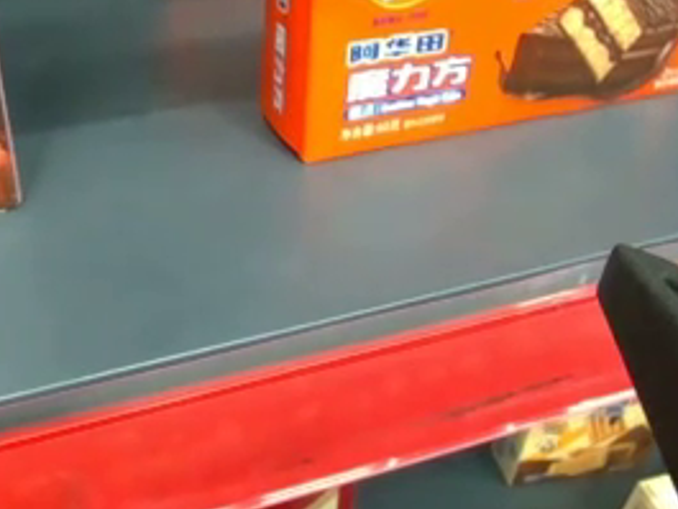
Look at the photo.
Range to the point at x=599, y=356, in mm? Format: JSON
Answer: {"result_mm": 280}
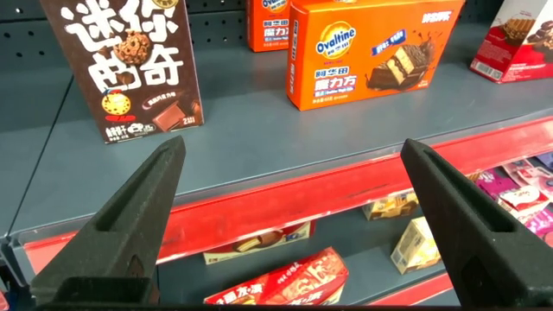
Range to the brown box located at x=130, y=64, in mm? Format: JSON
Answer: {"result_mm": 228}
